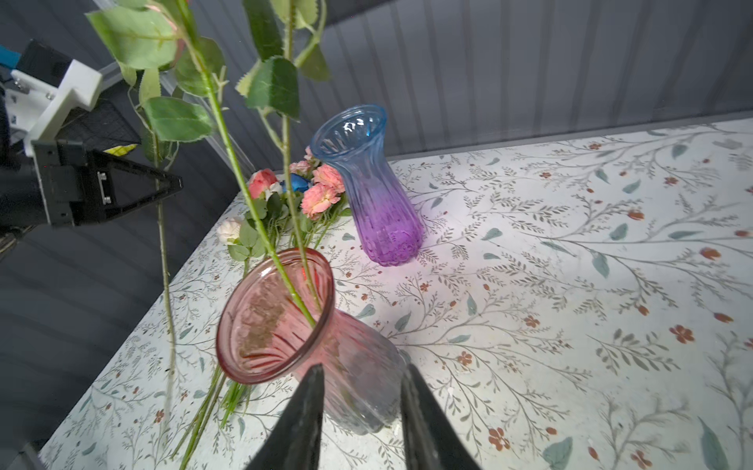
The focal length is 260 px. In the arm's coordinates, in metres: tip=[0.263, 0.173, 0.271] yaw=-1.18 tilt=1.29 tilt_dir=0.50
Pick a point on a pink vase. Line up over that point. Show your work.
Pink vase: at (270, 345)
Spot straight below the gripper: below the image
Gap right in the image ≈ -0.112 m
Gap up in the image ≈ 0.064 m
Image right, in the arm's axes = (cos(yaw), sin(yaw)) = (cos(-1.18), sin(-1.18)) = (0.381, -0.925)
Image up, in the arm's axes = (-sin(yaw), cos(yaw)) = (0.925, 0.381)
Move = gap right × image right + gap up × image up = -0.112 × (0.381, -0.925) + 0.064 × (0.925, 0.381) = (0.017, 0.128) m
Target = tip + move = (0.263, 0.173) + (0.017, 0.128) = (0.280, 0.301) m
Distance to move = √(0.017² + 0.128²) = 0.129 m
Lined up already (within 0.02 m)? 0.129 ≥ 0.02, so no
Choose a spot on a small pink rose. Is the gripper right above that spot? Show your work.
Small pink rose: at (320, 196)
Spot straight below the gripper: below the image
Gap right in the image ≈ -0.147 m
Gap up in the image ≈ 0.378 m
Image right, in the arm's axes = (cos(yaw), sin(yaw)) = (cos(-1.18), sin(-1.18)) = (0.381, -0.925)
Image up, in the arm's axes = (-sin(yaw), cos(yaw)) = (0.925, 0.381)
Move = gap right × image right + gap up × image up = -0.147 × (0.381, -0.925) + 0.378 × (0.925, 0.381) = (0.294, 0.280) m
Target = tip + move = (0.263, 0.173) + (0.294, 0.280) = (0.557, 0.453) m
Distance to move = √(0.294² + 0.280²) = 0.406 m
Lined up (within 0.02 m)? 0.406 ≥ 0.02, so no
